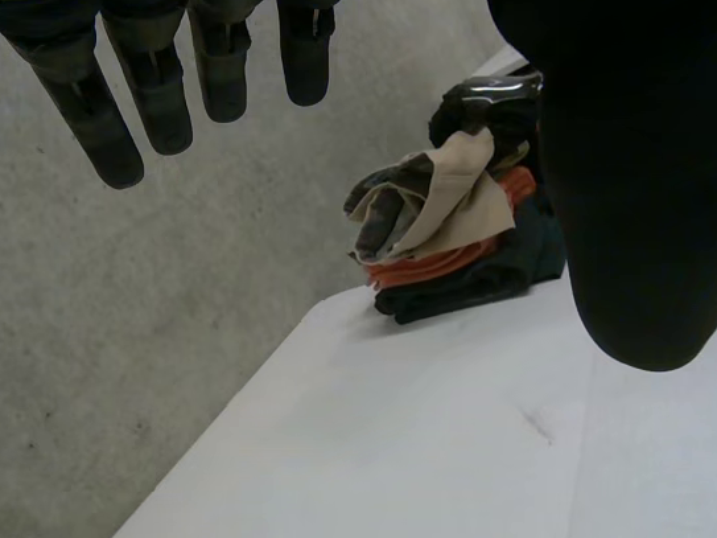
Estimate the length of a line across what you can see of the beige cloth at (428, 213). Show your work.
True span ≈ 11.1 cm
Edges: (413, 155), (439, 251)
Span in the image = √((439 − 413)² + (251 − 155)²) = 99 px
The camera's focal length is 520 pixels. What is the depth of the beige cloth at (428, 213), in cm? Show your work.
Depth = focal length × true span ÷ span in the image = 520 × 11.1 ÷ 99 = 58.3 cm
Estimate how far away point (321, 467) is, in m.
0.516
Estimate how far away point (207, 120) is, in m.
0.910
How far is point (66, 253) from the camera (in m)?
0.676
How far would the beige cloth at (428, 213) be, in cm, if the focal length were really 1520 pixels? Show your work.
Depth = focal length × true span ÷ span in the image = 1520 × 11.1 ÷ 99 = 170.4 cm
